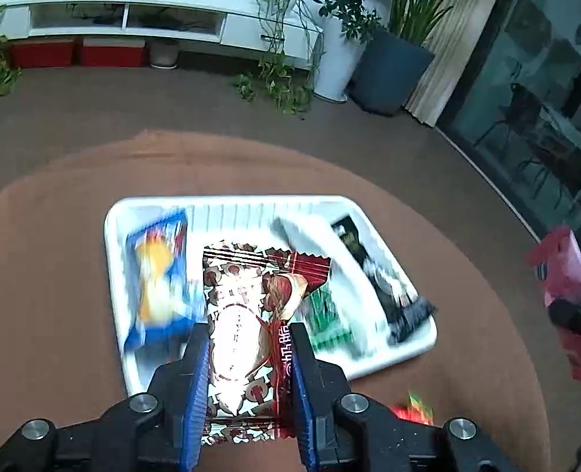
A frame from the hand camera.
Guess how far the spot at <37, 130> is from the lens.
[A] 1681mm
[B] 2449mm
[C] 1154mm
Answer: C
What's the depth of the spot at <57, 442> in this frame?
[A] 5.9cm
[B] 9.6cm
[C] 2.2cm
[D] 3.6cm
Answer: A
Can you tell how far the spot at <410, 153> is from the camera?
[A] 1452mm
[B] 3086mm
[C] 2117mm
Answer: C
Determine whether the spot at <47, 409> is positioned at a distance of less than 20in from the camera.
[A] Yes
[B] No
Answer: A
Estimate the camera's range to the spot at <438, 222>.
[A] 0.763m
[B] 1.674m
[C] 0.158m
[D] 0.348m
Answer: B
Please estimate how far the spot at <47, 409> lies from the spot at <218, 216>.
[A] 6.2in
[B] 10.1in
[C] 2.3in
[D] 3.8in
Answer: B
